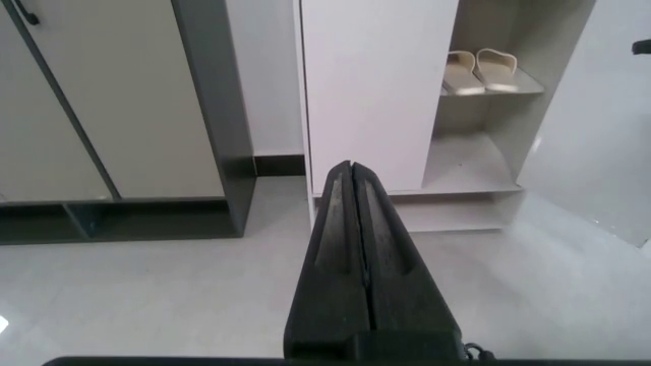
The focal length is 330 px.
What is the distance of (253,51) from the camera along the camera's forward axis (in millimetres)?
927

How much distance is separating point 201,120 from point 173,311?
46.0 cm

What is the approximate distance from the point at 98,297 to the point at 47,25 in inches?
24.32

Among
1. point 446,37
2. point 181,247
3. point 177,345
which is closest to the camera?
point 446,37

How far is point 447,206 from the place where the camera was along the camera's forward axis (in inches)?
38.70

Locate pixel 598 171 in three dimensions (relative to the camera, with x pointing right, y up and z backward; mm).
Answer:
(575, 36, -699)

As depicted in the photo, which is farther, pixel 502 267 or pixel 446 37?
pixel 502 267

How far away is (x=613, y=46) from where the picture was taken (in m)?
0.60

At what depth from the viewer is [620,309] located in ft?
2.57

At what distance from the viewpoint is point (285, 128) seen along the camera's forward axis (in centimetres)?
108.1

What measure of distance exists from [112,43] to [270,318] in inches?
25.59

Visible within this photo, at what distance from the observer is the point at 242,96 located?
100.4cm

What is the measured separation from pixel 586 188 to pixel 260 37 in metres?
0.86

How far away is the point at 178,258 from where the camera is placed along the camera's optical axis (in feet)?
3.01

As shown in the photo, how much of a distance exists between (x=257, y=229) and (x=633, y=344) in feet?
3.04

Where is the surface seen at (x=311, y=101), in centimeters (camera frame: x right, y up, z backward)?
(-2.4, 18.0, -69.9)

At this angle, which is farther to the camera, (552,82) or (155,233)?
(155,233)

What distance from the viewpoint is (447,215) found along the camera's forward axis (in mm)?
968

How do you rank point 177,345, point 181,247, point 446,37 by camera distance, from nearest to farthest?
1. point 446,37
2. point 177,345
3. point 181,247

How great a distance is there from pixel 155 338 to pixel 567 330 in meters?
0.93

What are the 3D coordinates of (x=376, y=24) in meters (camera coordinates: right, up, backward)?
(0.096, 0.294, -0.607)

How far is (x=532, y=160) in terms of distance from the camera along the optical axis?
799 millimetres

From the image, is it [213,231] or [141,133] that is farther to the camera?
[213,231]
